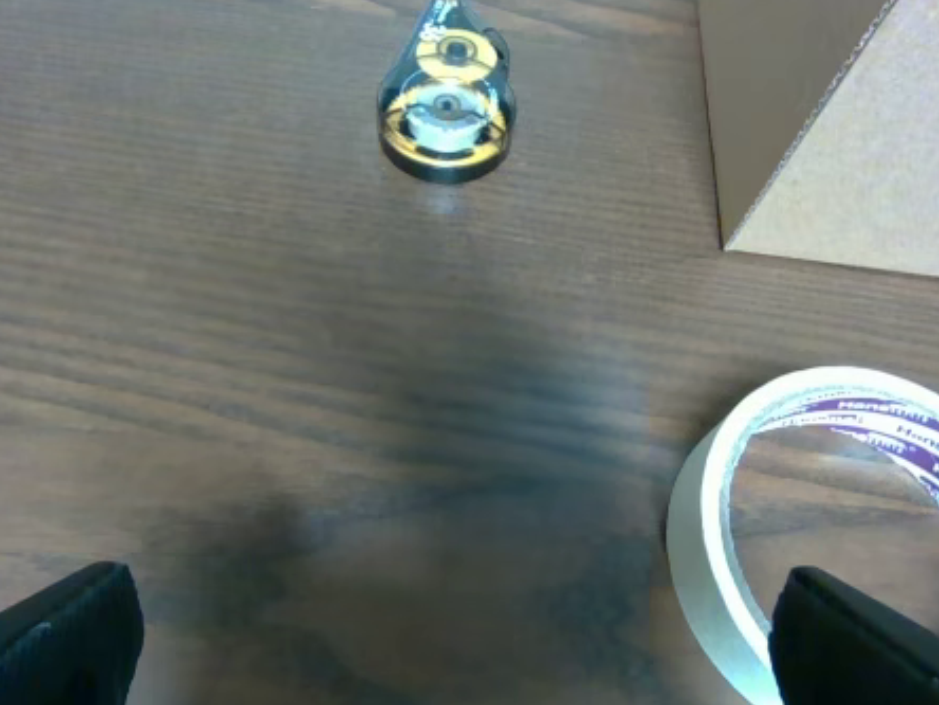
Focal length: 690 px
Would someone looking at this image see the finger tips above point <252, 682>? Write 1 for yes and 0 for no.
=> 1.
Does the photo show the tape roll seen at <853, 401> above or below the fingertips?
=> Above.
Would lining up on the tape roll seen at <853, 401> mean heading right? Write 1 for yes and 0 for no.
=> 1
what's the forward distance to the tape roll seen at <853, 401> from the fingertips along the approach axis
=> 88 mm forward.
